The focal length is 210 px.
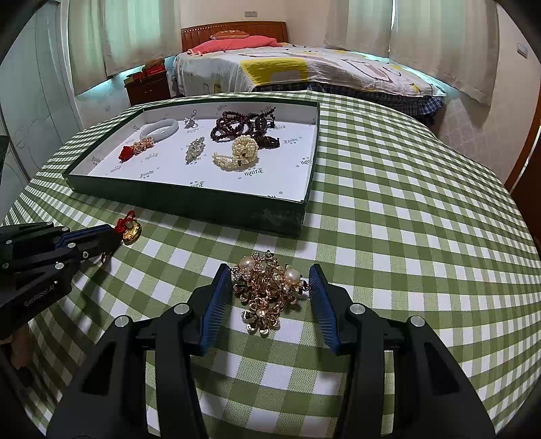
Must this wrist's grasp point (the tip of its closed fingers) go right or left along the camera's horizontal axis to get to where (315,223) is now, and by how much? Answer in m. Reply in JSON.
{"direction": "right", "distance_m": 0.034}

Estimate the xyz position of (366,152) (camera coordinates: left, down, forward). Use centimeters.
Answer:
(-12.2, -8.4, 23.6)

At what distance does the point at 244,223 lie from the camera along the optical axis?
0.502 ft

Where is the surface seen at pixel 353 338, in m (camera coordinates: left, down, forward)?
(-0.030, 0.044, 0.062)

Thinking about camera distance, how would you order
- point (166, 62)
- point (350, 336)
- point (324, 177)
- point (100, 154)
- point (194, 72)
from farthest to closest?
point (166, 62)
point (194, 72)
point (100, 154)
point (324, 177)
point (350, 336)

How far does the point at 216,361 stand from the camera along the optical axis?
9.5 cm

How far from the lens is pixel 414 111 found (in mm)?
896

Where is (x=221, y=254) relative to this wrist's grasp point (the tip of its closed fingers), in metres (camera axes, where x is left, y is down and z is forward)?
(0.036, -0.011, 0.014)

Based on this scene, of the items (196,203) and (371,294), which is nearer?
(371,294)

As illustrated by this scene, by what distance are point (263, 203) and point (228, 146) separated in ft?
0.461

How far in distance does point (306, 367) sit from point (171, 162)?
0.241 m

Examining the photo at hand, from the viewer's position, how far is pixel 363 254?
0.140 metres

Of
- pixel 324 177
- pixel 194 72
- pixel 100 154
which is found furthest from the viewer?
pixel 194 72

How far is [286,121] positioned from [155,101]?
2.152 metres

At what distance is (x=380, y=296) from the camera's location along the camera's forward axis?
11.8cm

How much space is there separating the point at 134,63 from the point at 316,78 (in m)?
2.227

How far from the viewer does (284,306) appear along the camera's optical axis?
114 mm

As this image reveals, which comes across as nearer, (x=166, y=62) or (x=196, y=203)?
(x=196, y=203)

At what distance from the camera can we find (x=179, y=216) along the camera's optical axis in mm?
168

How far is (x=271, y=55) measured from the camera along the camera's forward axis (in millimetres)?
606

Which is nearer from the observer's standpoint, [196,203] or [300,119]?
[196,203]

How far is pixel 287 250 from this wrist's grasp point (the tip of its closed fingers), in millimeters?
23

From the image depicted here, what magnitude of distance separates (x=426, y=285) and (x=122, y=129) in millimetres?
462

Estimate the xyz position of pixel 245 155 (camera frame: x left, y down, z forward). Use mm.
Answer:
(25, -62, 201)

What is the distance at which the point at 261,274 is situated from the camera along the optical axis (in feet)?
0.387

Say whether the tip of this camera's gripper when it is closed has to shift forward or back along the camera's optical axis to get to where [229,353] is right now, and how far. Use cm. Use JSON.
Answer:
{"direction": "back", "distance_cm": 3.1}
